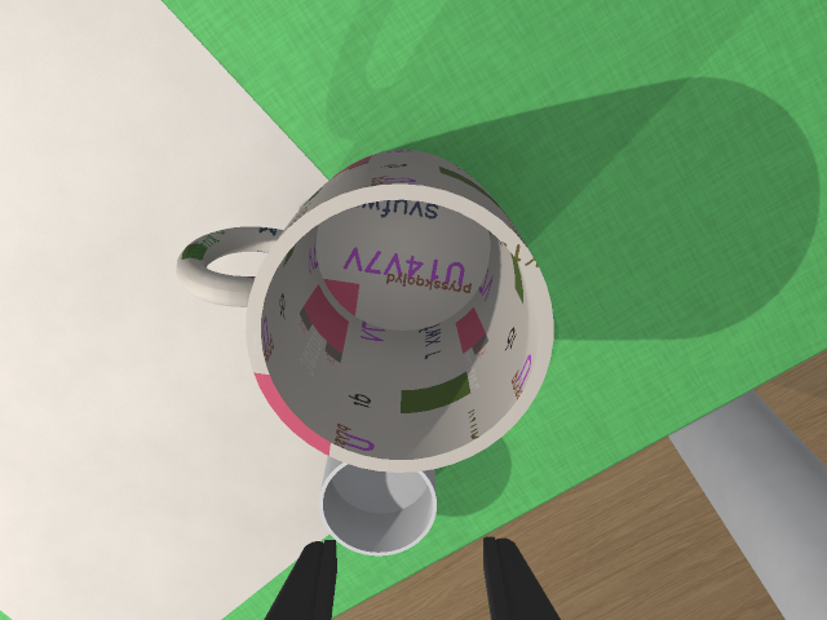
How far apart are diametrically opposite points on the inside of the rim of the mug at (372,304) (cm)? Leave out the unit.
8.4
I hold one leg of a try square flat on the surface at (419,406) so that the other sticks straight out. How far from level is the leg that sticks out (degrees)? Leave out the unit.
2
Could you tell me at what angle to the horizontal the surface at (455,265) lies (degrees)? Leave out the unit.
0
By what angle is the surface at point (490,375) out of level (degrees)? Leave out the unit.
88
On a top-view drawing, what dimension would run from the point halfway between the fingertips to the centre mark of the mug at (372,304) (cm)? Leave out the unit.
1.5
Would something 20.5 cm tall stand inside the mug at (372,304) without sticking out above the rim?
No
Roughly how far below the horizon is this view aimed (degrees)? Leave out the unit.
71
